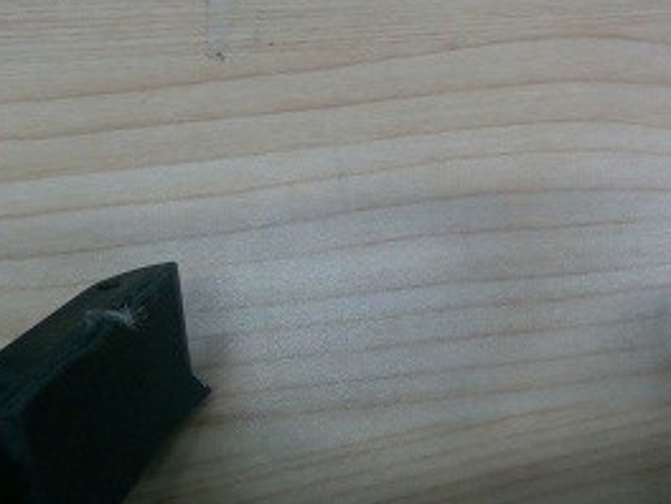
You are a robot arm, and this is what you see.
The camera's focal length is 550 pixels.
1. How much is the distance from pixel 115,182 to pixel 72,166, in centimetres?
I'd say 1.1 centimetres.
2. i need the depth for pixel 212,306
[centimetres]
That's 11.4 centimetres.
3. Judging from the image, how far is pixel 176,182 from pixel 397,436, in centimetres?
~7.3 centimetres
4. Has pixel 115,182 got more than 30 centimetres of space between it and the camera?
No.
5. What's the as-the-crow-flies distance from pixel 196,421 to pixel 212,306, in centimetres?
Roughly 2.2 centimetres.
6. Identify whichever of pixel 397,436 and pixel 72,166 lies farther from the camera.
Pixel 72,166 sits farther back.
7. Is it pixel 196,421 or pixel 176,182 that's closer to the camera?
Pixel 196,421 is nearer the lens.
